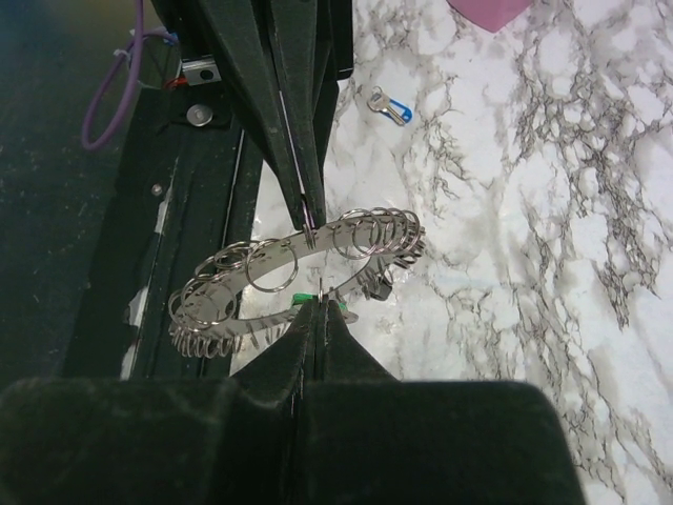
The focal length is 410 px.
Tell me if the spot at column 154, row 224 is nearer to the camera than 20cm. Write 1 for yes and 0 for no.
0
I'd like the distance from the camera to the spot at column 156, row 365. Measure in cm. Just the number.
38.3
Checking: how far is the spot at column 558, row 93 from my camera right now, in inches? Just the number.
19.8
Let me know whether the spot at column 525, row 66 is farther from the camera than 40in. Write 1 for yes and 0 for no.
0
